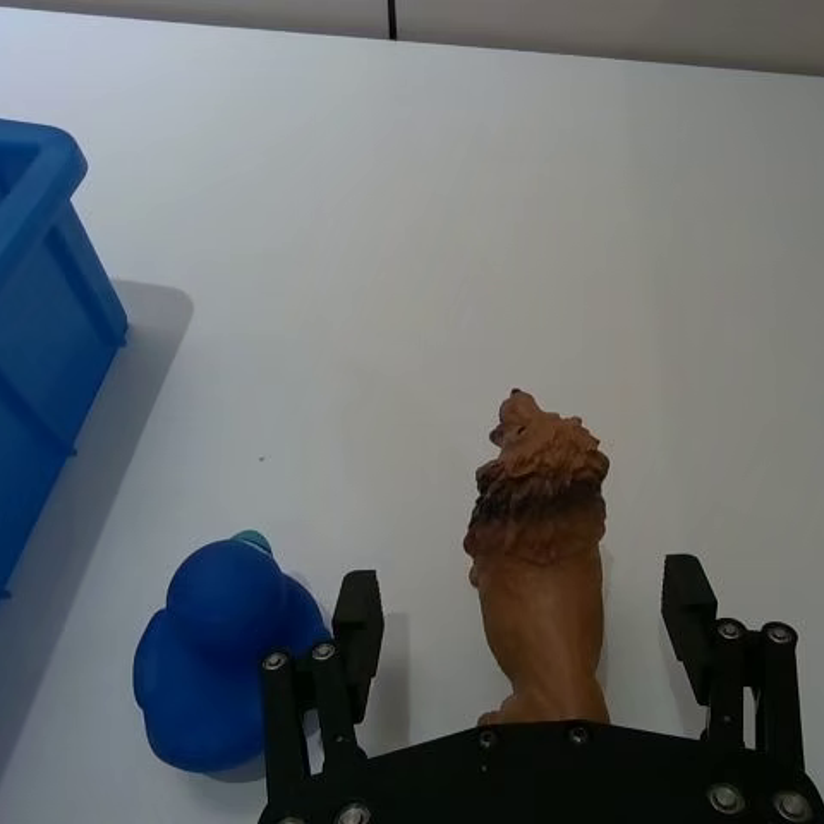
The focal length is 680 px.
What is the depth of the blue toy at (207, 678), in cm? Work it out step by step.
True span: about 5.1 cm
Opposite edges: (160, 756), (277, 566)
Span in pixels = sqrt((277 - 160)^2 + (756 - 566)^2) = 223 px
Distance from the camera = focal length * true span / span in pixels = 680 * 5.1 / 223 = 15.6 cm
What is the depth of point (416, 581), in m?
0.202
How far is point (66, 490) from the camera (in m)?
0.210
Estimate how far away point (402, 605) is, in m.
0.197
